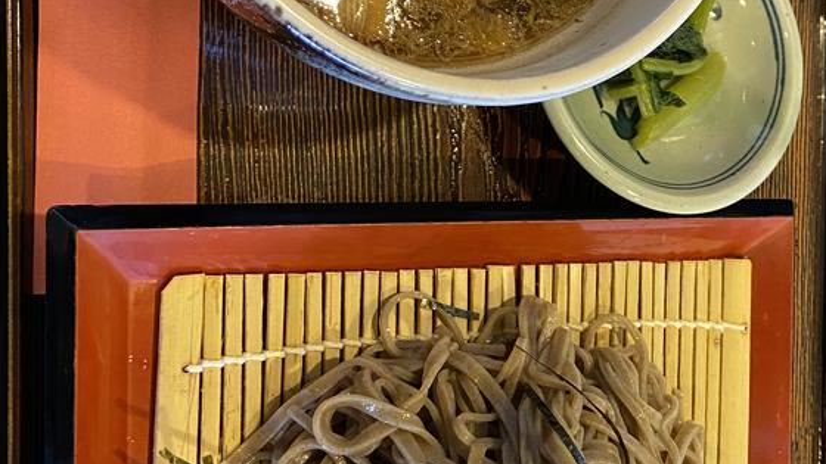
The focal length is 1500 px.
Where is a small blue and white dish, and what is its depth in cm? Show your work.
Pixel: (719, 124)
Edges: (624, 196), (794, 13)
Size in the image = sqrt((794 - 624)^2 + (196 - 13)^2) = 250 px
Physical size ≈ 7.3 cm
Depth = focal length * physical size / size in the image = 1500 * 7.3 / 250 = 43.8 cm
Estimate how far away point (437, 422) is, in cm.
38.9
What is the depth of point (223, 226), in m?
0.365
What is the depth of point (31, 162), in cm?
37.0
